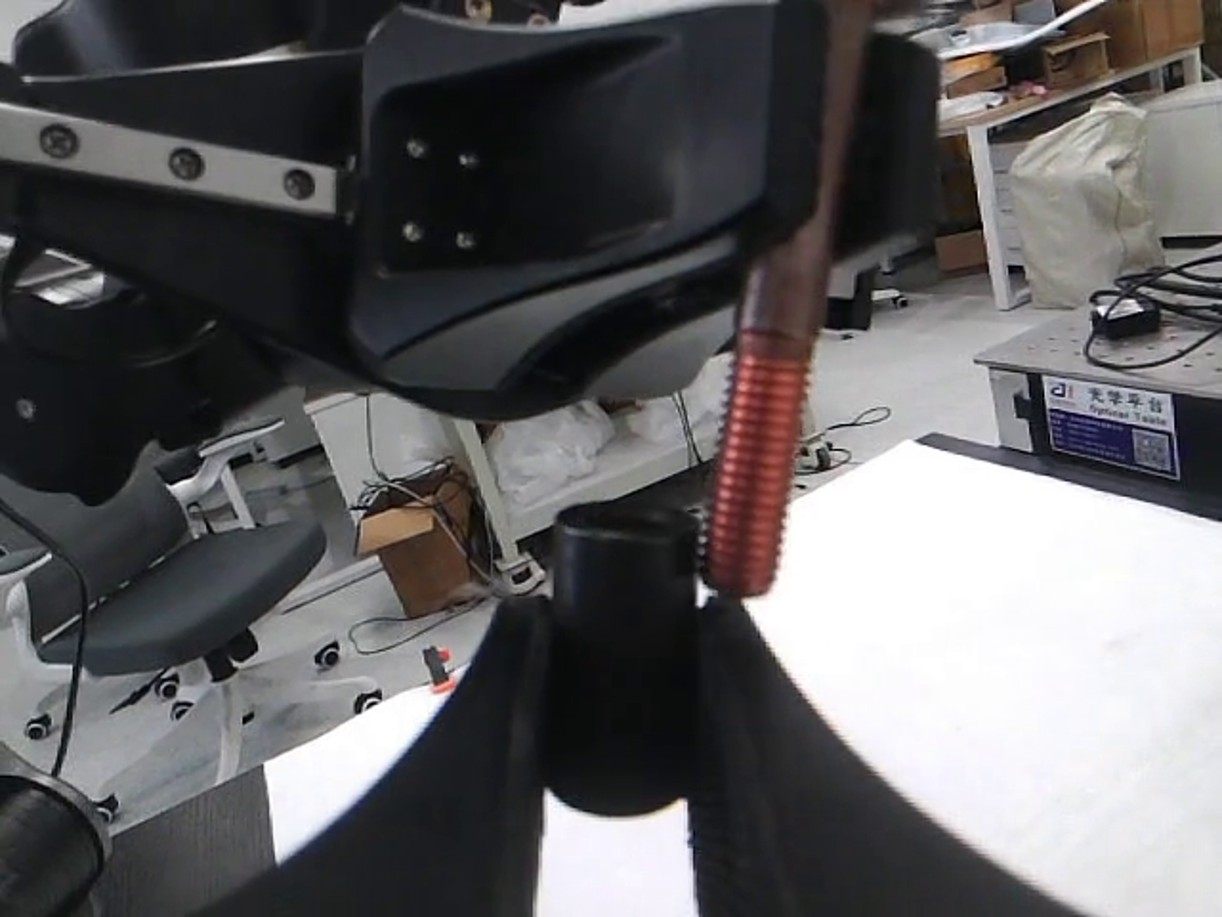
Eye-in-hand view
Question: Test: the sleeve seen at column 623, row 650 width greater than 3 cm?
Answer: no

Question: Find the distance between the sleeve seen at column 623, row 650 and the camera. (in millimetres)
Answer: 102 mm

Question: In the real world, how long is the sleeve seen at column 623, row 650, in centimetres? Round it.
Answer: 3 cm

